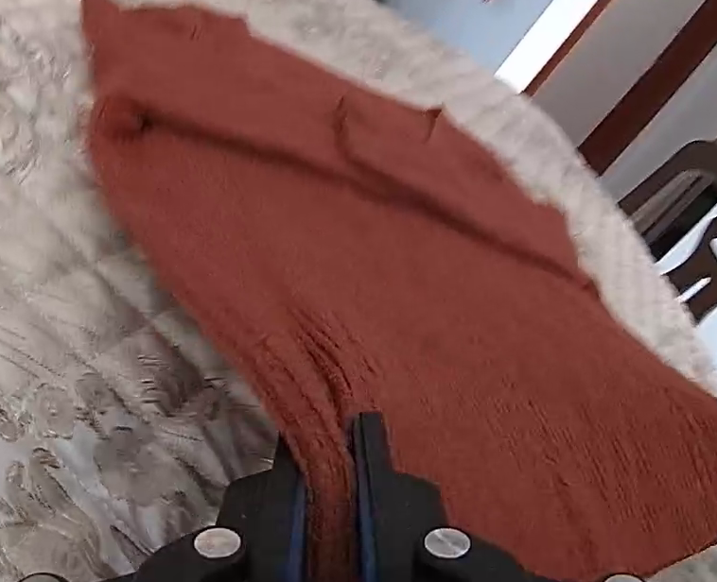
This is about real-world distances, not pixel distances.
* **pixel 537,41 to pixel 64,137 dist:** 248.0 cm
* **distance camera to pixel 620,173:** 295.3 cm
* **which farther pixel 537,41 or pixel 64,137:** pixel 537,41
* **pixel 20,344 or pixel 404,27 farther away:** pixel 404,27
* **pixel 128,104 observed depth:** 21.5 cm
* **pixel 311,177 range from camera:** 26.8 cm
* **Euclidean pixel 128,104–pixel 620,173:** 319.4 cm
